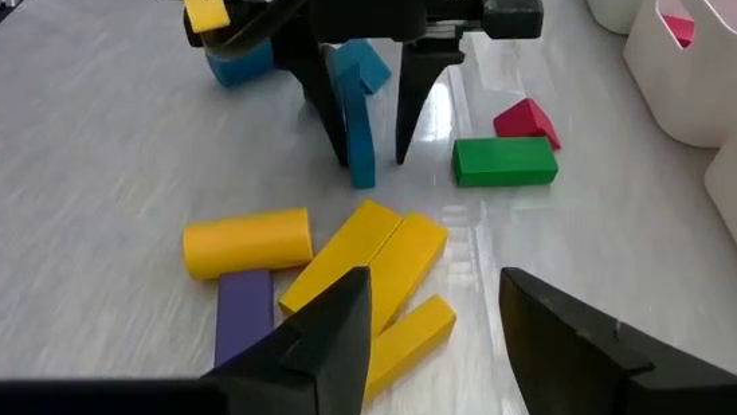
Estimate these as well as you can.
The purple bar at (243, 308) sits two hundred ten millimetres from the camera.
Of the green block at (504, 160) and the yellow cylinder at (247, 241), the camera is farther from the green block.
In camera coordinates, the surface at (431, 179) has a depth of two hundred seventy-five millimetres.
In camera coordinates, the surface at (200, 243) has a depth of two hundred sixteen millimetres.
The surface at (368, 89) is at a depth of three hundred nineteen millimetres.
